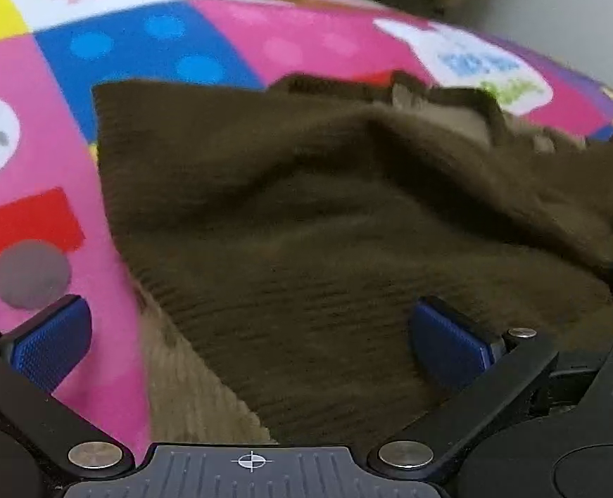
What's the camera's distance to the surface at (x=200, y=226)?
The surface at (x=200, y=226) is at a depth of 0.165m.
What's the camera's distance to the surface at (x=542, y=84)?
The surface at (x=542, y=84) is at a depth of 0.359m.
What's the camera's distance to the surface at (x=184, y=207)?
The surface at (x=184, y=207) is at a depth of 0.163m.
